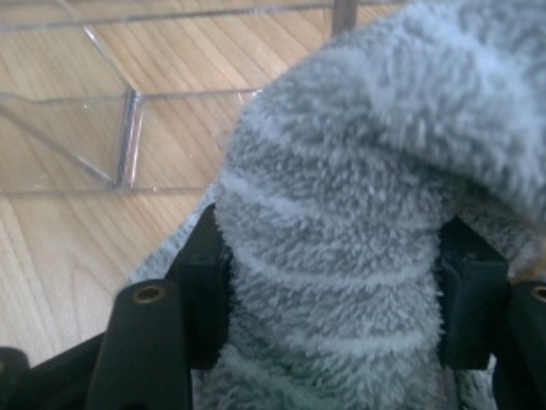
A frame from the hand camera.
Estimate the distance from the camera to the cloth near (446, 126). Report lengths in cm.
6.0 cm

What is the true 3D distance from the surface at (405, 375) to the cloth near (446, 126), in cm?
4.5 cm

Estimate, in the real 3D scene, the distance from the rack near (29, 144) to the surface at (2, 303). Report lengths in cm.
6.4 cm

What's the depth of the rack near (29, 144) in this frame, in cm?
16.1 cm

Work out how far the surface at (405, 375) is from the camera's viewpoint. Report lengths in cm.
6.9 cm

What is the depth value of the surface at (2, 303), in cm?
13.9 cm

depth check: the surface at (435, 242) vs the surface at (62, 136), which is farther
The surface at (62, 136)

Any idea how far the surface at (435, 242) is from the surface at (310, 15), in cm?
13.0 cm

